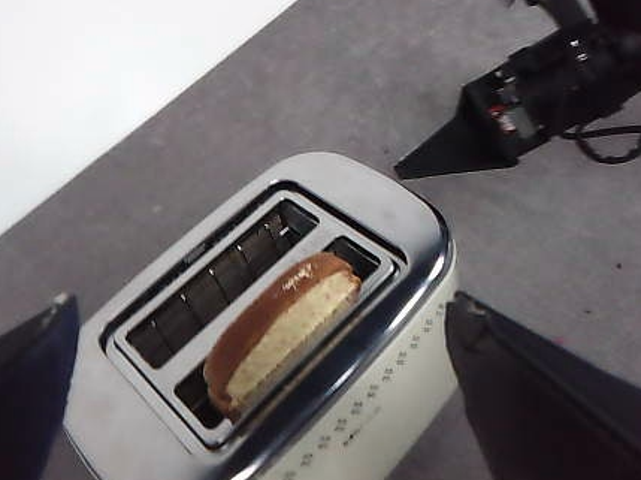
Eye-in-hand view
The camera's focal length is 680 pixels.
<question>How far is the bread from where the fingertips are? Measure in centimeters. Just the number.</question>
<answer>23.0</answer>
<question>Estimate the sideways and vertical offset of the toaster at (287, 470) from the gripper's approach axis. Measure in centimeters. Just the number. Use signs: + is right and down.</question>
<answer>(1.3, 20.2)</answer>
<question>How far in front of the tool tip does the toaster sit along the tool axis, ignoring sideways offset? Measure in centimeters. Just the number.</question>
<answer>17.3</answer>
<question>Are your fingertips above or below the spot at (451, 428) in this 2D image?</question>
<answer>above</answer>
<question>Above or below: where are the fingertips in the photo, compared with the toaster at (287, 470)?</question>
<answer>above</answer>
